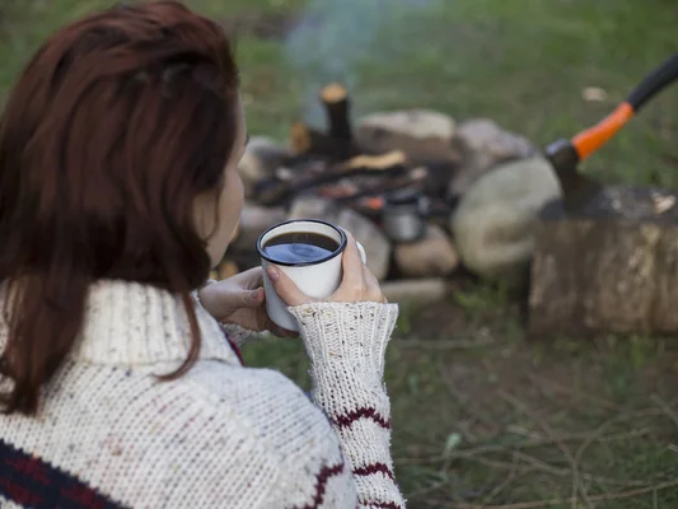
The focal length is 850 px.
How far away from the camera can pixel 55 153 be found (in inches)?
45.4

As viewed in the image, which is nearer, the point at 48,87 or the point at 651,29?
the point at 48,87

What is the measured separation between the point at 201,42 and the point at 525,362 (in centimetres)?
255

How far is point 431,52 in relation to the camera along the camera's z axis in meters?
6.31

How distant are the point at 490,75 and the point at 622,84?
34.7 inches

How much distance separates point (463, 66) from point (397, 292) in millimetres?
2827

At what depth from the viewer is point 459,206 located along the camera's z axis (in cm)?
399

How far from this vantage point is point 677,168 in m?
4.60

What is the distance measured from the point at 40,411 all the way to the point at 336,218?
265cm

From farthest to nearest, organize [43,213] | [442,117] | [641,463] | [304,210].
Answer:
1. [442,117]
2. [304,210]
3. [641,463]
4. [43,213]

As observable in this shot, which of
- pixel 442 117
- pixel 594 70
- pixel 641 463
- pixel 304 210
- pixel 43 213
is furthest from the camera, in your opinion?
pixel 594 70

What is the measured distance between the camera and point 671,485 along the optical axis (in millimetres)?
2772

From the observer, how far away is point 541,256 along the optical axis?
346 cm

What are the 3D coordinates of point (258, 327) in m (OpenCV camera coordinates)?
(-0.19, 0.17, 1.97)

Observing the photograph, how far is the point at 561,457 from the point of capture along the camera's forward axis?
297cm

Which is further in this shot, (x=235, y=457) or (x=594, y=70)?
(x=594, y=70)

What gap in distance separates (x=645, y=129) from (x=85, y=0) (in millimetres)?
4790

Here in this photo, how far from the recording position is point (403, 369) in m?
3.45

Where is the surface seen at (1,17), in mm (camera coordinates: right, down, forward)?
(-2787, -1961, 6985)

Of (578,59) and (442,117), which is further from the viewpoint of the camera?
(578,59)

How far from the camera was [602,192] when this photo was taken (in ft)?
11.5

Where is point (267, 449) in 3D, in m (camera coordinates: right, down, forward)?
(-0.10, 0.29, 1.24)

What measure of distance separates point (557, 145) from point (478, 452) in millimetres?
1235
